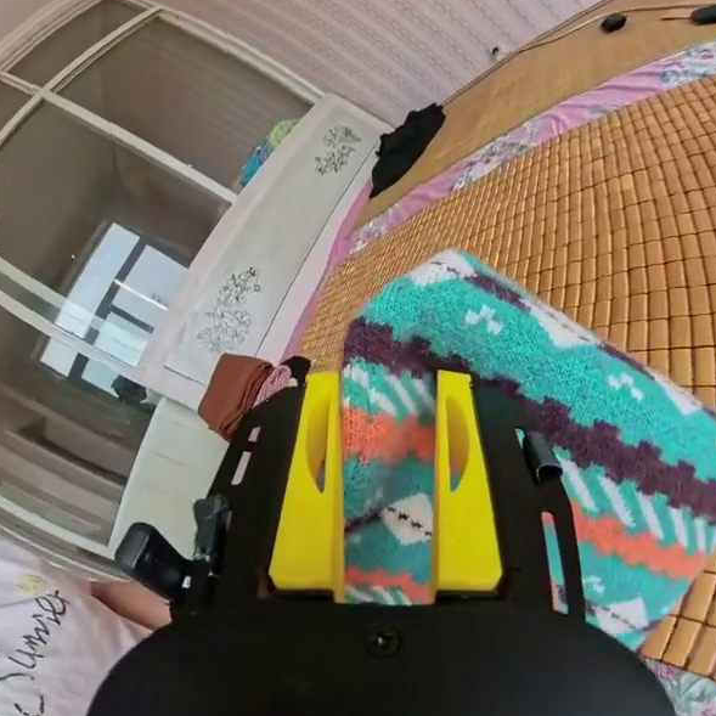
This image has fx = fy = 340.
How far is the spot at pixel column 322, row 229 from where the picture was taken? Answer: 168 centimetres
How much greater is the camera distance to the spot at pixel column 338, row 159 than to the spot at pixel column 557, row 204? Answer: 121 centimetres
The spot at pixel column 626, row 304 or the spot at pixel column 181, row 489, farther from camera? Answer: The spot at pixel column 181, row 489
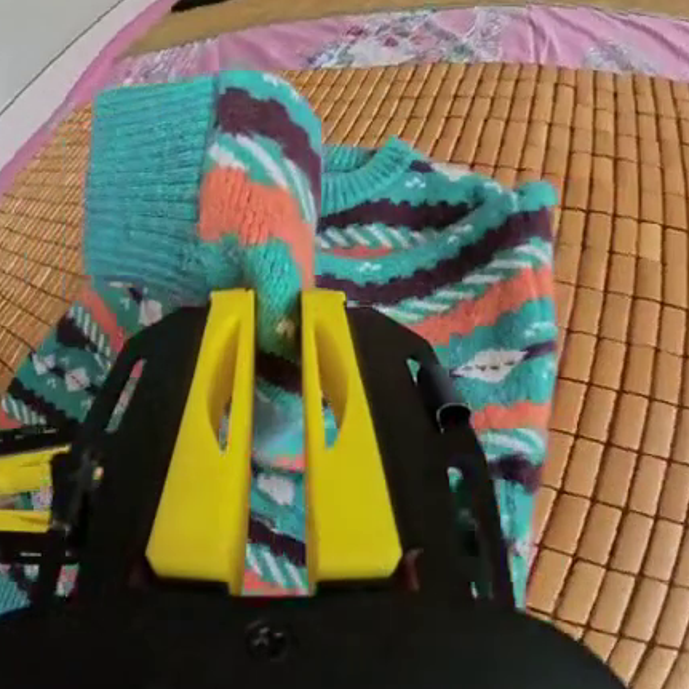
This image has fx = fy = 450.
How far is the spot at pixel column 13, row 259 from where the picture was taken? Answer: 67 centimetres
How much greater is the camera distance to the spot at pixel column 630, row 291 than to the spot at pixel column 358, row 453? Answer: 27 centimetres
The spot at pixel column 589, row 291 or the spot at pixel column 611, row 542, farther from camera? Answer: The spot at pixel column 589, row 291
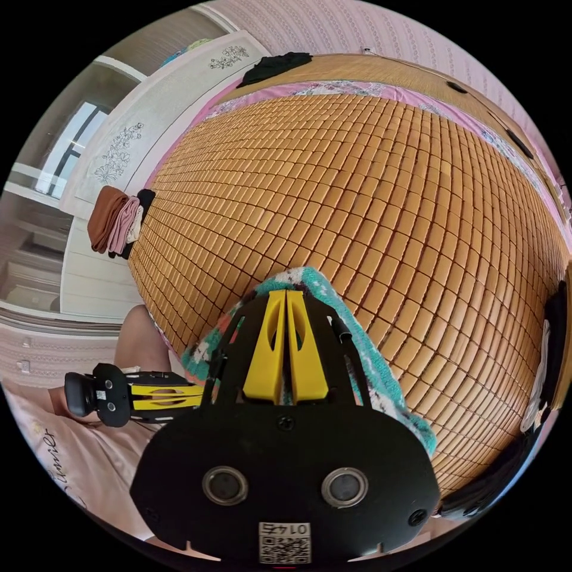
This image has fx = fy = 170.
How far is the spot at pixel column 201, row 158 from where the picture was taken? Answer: 44 centimetres
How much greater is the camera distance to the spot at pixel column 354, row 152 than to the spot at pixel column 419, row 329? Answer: 7 centimetres
